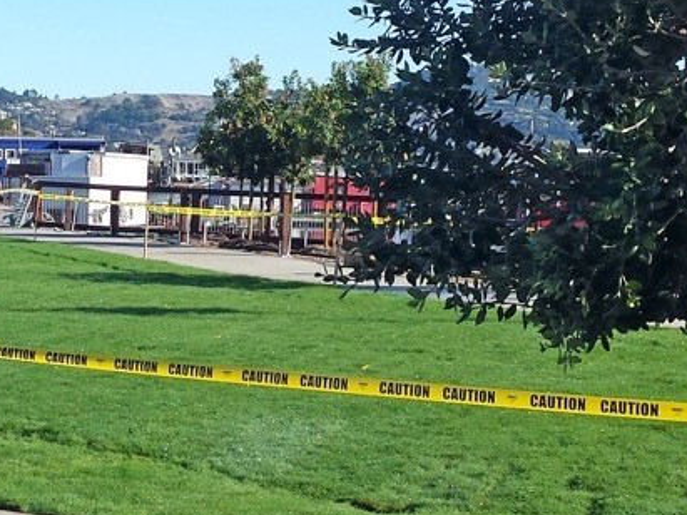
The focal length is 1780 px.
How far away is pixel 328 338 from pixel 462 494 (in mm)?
7169

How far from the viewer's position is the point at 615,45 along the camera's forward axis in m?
4.33

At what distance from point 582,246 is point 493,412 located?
32.3 feet

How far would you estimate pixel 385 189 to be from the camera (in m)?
4.97

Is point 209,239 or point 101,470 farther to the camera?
point 209,239

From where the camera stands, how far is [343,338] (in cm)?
1865

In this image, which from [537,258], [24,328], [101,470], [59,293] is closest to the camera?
[537,258]

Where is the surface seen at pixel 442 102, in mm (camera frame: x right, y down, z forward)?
(259, -414, 4849)

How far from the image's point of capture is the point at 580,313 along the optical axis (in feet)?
14.9

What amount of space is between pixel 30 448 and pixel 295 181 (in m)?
24.2

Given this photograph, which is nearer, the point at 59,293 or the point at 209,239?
the point at 59,293

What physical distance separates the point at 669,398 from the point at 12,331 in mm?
7751

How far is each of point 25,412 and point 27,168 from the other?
49.3m

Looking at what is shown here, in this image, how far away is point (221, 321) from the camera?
66.3 feet

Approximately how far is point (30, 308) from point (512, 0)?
58.3ft

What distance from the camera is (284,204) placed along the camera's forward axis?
3436 cm

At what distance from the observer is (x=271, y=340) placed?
18490mm

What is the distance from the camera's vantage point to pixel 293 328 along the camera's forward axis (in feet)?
64.8

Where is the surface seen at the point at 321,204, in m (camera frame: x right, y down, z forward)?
(-0.52, -1.23, 41.84)

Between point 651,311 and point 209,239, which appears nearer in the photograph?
point 651,311

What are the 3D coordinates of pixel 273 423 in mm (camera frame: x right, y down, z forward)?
(-541, 1283, 13756)

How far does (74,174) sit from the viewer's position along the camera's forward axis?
165ft

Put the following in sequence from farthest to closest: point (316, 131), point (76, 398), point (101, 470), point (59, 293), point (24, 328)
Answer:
1. point (316, 131)
2. point (59, 293)
3. point (24, 328)
4. point (76, 398)
5. point (101, 470)
